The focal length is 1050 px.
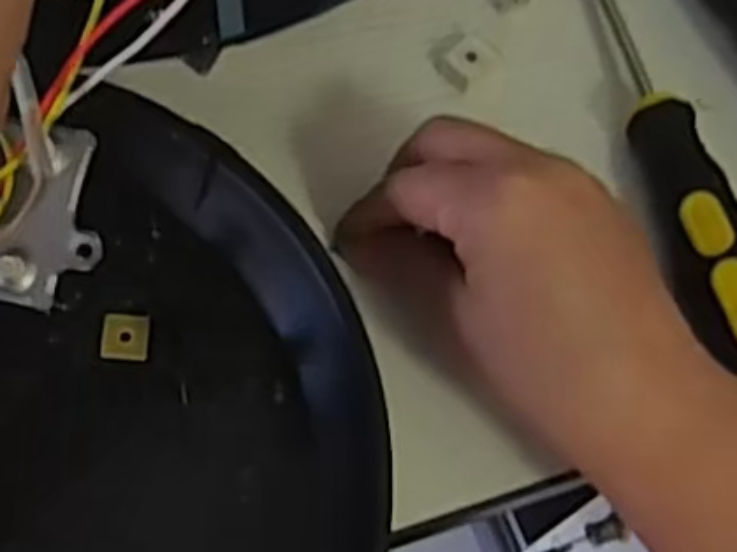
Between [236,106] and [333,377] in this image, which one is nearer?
[333,377]

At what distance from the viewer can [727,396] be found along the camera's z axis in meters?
0.29

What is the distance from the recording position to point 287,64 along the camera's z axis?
390 millimetres

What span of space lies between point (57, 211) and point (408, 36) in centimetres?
15.1

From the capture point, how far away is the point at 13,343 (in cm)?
32.1

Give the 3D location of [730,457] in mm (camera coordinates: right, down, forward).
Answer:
(91, 46, 282)

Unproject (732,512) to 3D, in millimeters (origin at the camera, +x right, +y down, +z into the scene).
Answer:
(92, 61, 284)

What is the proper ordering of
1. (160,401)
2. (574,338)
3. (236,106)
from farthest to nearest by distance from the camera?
1. (236,106)
2. (160,401)
3. (574,338)

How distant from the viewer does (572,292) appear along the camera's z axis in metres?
0.29

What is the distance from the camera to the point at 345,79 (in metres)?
0.39

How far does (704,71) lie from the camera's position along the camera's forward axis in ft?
1.35

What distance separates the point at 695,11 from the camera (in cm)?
42.0

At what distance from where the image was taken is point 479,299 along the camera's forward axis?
0.30m

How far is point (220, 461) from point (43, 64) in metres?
0.13

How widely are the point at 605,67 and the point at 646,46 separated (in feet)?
0.06

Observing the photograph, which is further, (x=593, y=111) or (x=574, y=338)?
(x=593, y=111)

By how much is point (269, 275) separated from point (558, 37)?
0.516ft

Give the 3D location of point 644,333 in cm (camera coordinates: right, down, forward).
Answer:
(7.1, 1.5, 28.6)

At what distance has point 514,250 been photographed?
290 millimetres

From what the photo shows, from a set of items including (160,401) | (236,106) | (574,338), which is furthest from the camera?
(236,106)

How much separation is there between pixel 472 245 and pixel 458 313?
22 mm

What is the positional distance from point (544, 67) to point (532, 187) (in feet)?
0.42

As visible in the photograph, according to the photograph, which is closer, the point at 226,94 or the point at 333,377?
the point at 333,377
